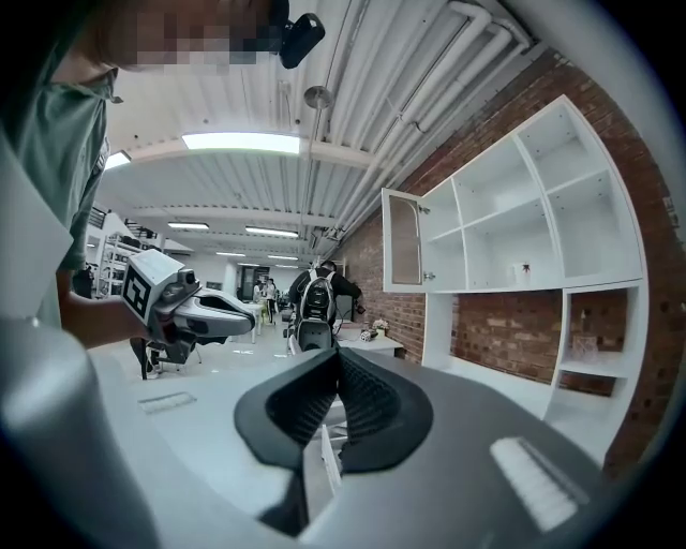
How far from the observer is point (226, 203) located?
9.332 feet

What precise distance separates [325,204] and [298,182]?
775mm

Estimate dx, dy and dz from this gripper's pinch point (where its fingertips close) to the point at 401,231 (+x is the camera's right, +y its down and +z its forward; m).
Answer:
(0.381, -0.291, 0.848)

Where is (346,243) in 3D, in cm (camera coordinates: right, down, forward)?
(13.8, -61.6, 386.2)

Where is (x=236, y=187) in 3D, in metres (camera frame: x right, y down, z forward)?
(-1.834, -1.446, 2.380)

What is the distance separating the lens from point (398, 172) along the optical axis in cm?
159.9

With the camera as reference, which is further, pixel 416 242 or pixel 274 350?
pixel 274 350

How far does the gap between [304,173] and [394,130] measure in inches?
59.65

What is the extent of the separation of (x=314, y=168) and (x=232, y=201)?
1.947 m

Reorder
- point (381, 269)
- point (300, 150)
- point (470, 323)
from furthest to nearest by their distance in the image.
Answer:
1. point (381, 269)
2. point (300, 150)
3. point (470, 323)

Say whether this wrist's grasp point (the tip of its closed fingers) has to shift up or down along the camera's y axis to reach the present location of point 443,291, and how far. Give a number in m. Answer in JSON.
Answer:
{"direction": "down", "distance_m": 0.070}

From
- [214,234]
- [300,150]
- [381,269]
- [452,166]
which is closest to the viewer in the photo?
[452,166]

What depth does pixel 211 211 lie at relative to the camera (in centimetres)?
292.4

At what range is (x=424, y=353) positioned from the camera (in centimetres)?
89.1

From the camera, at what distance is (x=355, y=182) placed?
2386mm

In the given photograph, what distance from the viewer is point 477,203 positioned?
2.545ft

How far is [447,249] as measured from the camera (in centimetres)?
100.7

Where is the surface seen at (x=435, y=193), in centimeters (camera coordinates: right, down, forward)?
(62.8, -50.4, 92.9)

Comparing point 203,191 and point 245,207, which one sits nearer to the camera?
point 203,191

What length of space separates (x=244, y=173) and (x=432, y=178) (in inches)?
99.84

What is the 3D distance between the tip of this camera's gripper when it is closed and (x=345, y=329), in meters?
2.080

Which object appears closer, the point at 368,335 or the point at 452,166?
the point at 452,166

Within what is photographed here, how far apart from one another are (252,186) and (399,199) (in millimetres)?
2566

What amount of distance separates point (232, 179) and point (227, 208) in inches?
43.67

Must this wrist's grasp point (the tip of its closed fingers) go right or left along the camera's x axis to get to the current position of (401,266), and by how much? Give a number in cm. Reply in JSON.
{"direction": "right", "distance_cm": 36.3}

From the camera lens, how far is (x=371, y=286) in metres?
2.437

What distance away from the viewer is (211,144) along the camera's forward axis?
3.486 feet
